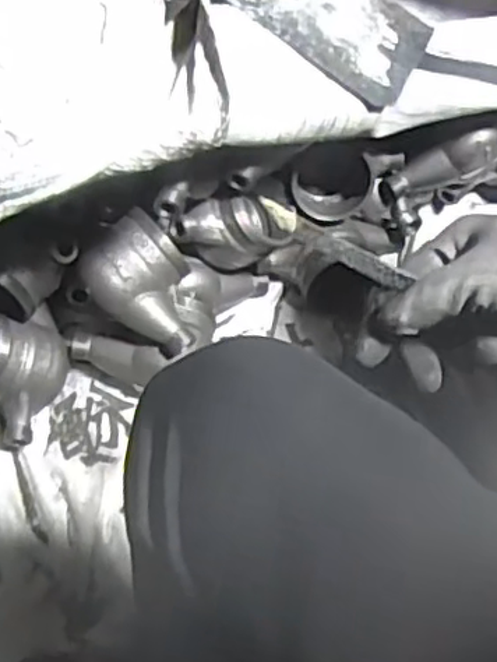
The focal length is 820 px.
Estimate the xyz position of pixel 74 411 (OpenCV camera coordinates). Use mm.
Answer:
(-161, 74, 749)

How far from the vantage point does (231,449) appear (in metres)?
0.335

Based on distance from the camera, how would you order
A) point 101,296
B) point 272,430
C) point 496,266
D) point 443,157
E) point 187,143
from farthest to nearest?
point 443,157
point 101,296
point 187,143
point 496,266
point 272,430

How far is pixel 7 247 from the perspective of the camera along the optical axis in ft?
2.150

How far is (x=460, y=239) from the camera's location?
0.397m

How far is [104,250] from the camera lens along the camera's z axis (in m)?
0.677

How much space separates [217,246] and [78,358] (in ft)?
0.531

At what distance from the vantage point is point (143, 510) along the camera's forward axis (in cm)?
34.3

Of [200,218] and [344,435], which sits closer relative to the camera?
[344,435]

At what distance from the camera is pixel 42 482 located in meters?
0.728

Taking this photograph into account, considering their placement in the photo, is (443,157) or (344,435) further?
(443,157)

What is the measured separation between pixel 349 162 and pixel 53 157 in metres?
0.346

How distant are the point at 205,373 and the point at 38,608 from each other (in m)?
0.428

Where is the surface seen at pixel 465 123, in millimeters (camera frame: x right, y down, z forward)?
(190, -182, 723)

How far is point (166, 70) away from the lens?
57.2 centimetres

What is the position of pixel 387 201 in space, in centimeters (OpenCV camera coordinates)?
(13.5, -12.6, 80.1)

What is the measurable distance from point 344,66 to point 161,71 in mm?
147

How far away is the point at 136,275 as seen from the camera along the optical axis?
0.673 meters

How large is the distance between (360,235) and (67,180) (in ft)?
1.264

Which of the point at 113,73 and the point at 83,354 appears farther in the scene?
the point at 83,354

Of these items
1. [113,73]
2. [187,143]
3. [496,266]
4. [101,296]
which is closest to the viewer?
[496,266]

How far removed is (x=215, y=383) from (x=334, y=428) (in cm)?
5.3

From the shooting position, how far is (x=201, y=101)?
52.6 centimetres
